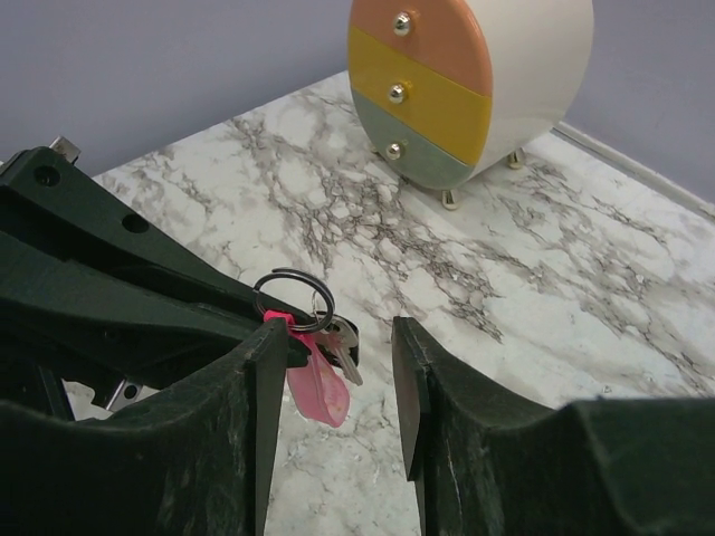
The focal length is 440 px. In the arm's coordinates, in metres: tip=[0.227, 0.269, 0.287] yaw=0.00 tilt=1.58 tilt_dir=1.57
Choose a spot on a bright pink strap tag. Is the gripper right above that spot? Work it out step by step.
Bright pink strap tag: pixel (321, 395)
Where the gripper would land: (361, 506)
Offset right in the picture: about -0.014 m
Offset up in the picture: about 0.005 m
Picture right, in the arm's axes = (cos(yaw), sin(yaw)) = (cos(0.00), sin(0.00)) = (1.000, 0.000)
Picture up, in the arm's axes = (-sin(yaw), cos(yaw)) = (0.000, 1.000)
Move = offset right * picture right + offset up * picture up = -0.014 * (1.000, 0.000) + 0.005 * (0.000, 1.000) = (-0.014, 0.005) m
Target = tip + move = (0.227, 0.269) + (-0.014, 0.005) = (0.213, 0.274) m
Distance to move = sqrt((-0.014)^2 + 0.005^2) = 0.015 m
Lined up (within 0.02 m)? 0.015 < 0.02, so yes
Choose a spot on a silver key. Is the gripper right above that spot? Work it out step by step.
Silver key: pixel (339, 337)
Where the gripper would land: (361, 506)
Offset right in the picture: about -0.002 m
Offset up in the picture: about 0.010 m
Picture right, in the arm's axes = (cos(yaw), sin(yaw)) = (cos(0.00), sin(0.00)) = (1.000, 0.000)
Picture up, in the arm's axes = (-sin(yaw), cos(yaw)) = (0.000, 1.000)
Move = offset right * picture right + offset up * picture up = -0.002 * (1.000, 0.000) + 0.010 * (0.000, 1.000) = (-0.002, 0.010) m
Target = tip + move = (0.227, 0.269) + (-0.002, 0.010) = (0.225, 0.279) m
Distance to move = sqrt((-0.002)^2 + 0.010^2) = 0.010 m
Lined up (within 0.02 m)? 0.010 < 0.02, so yes
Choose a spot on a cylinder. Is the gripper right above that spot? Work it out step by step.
Cylinder: pixel (460, 80)
Where the gripper would land: (361, 506)
Offset right in the picture: about 0.107 m
Offset up in the picture: about 0.325 m
Picture right, in the arm's axes = (cos(yaw), sin(yaw)) = (cos(0.00), sin(0.00)) = (1.000, 0.000)
Picture up, in the arm's axes = (-sin(yaw), cos(yaw)) = (0.000, 1.000)
Move = offset right * picture right + offset up * picture up = 0.107 * (1.000, 0.000) + 0.325 * (0.000, 1.000) = (0.107, 0.325) m
Target = tip + move = (0.227, 0.269) + (0.107, 0.325) = (0.334, 0.594) m
Distance to move = sqrt(0.107^2 + 0.325^2) = 0.342 m
Lined up (within 0.02 m)? 0.342 >= 0.02, so no
